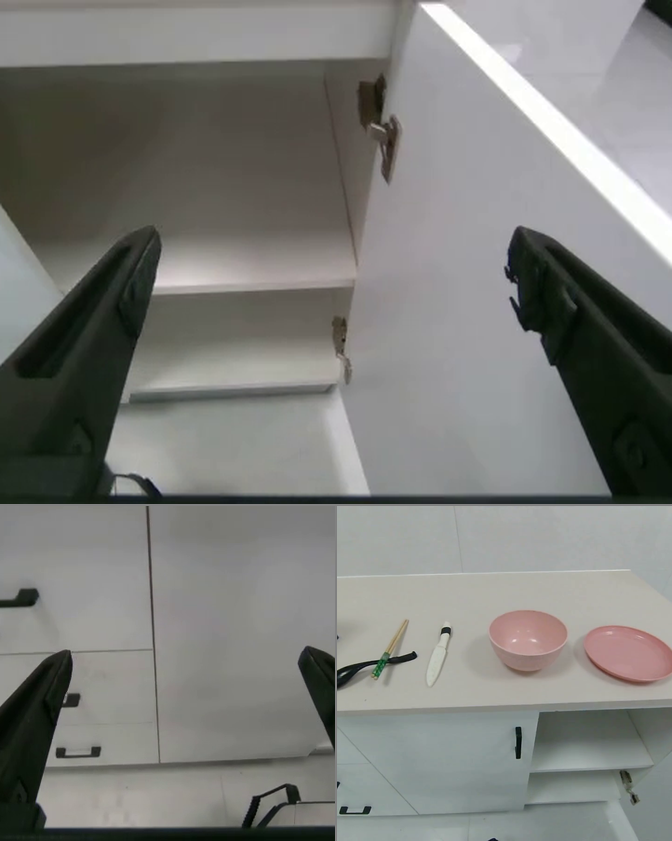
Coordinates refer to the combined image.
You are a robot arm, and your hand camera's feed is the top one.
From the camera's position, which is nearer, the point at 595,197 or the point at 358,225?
the point at 595,197

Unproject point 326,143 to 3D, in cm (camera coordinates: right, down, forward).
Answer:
(-1.6, -16.7, 70.7)

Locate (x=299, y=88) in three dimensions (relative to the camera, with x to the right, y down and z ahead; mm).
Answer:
(-64, -283, 792)

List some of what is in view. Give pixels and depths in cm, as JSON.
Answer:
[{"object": "shelf", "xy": [211, 266], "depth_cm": 55.2}, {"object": "open door", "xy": [491, 281], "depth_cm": 24.2}]

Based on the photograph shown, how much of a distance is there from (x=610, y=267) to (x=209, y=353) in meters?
0.700

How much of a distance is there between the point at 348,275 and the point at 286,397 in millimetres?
401

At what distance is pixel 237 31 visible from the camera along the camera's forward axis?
28.7cm

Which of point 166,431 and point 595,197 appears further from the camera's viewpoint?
point 166,431

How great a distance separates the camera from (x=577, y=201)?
0.566 ft

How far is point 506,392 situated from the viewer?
0.246 meters

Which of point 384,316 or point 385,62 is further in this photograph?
point 384,316

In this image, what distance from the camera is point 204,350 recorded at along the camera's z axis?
770 mm

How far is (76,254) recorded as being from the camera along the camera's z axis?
553mm

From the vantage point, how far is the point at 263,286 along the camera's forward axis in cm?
54.5

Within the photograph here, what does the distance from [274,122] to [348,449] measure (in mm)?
572

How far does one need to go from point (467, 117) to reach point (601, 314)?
0.571ft

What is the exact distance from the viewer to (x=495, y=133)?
0.719 feet

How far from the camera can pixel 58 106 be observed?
2.387 feet
